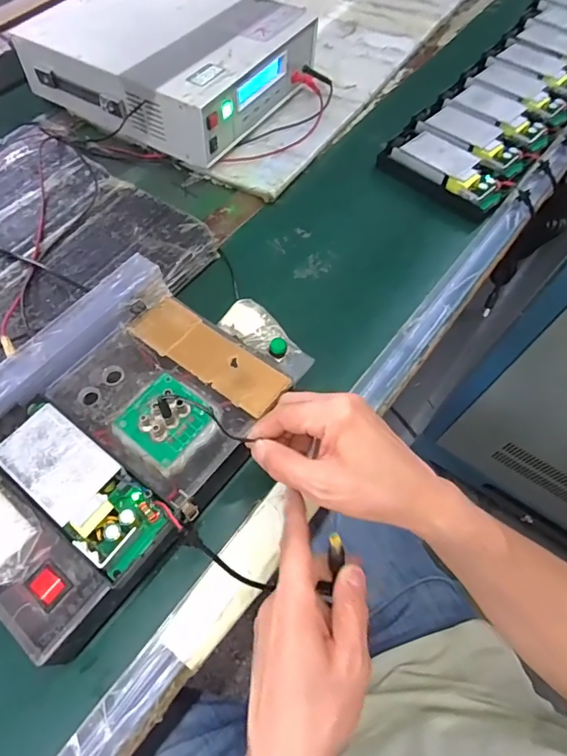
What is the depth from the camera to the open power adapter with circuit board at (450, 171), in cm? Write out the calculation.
Edges: (391, 142), (500, 204)
True span parallel to the image plane ≈ 16.6 cm
Span in the image = sqrt((500 - 391)^2 + (204 - 142)^2) = 125 px
Focal length ≈ 460 px
Depth = focal length * true span / span in the image = 460 * 16.6 / 125 = 61.1 cm
